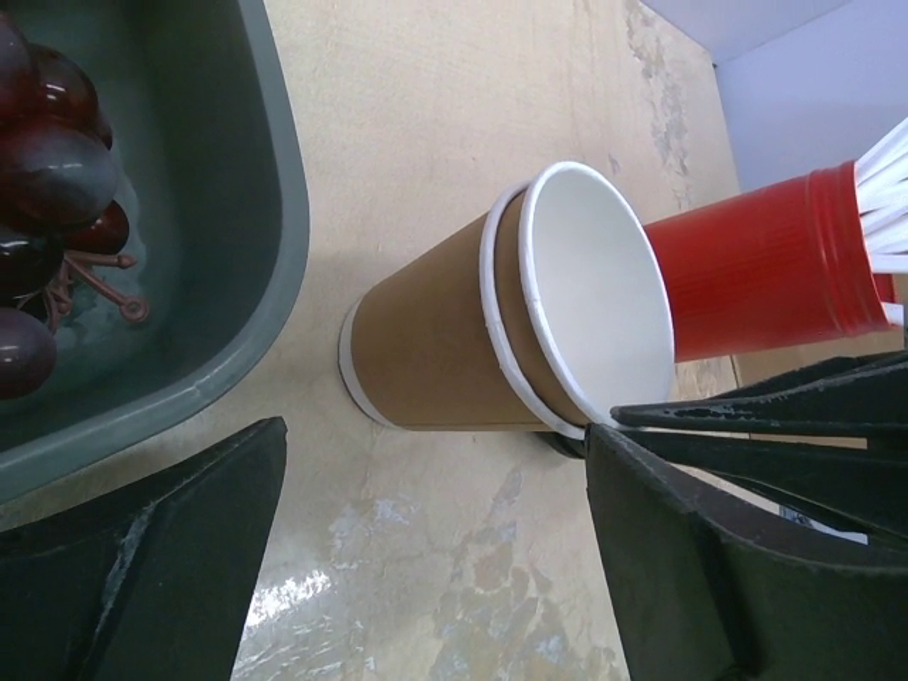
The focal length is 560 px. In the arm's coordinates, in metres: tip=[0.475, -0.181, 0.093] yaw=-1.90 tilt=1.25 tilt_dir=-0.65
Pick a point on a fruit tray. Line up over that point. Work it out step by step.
Fruit tray: pixel (187, 78)
Spot straight below the gripper: (289, 455)
Error right in the picture ≈ -0.063 m
Error up in the picture ≈ 0.102 m
Picture right, in the arm's axes = (cos(yaw), sin(yaw)) = (cos(-1.90), sin(-1.90)) = (-0.323, -0.946)
Picture up, in the arm's axes = (-sin(yaw), cos(yaw)) = (0.946, -0.323)
Move = error right × picture right + error up × picture up = -0.063 × (-0.323, -0.946) + 0.102 × (0.946, -0.323) = (0.117, 0.027) m
Goal = tip + move = (0.475, -0.181) + (0.117, 0.027) = (0.592, -0.154) m
Distance to move = √(0.117² + 0.027²) = 0.120 m
Lined up before the move (within 0.02 m)? 0.120 ≥ 0.02, so no
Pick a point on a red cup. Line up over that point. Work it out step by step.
Red cup: pixel (763, 266)
Spot straight below the gripper: (289, 455)
Error right in the picture ≈ 0.234 m
Error up in the picture ≈ 0.116 m
Picture right, in the arm's axes = (cos(yaw), sin(yaw)) = (cos(-1.90), sin(-1.90)) = (-0.323, -0.946)
Picture up, in the arm's axes = (-sin(yaw), cos(yaw)) = (0.946, -0.323)
Move = error right × picture right + error up × picture up = 0.234 × (-0.323, -0.946) + 0.116 × (0.946, -0.323) = (0.034, -0.259) m
Goal = tip + move = (0.475, -0.181) + (0.034, -0.259) = (0.509, -0.440) m
Distance to move = √(0.034² + (-0.259)²) = 0.261 m
Lined up before the move (within 0.02 m)? 0.261 ≥ 0.02, so no
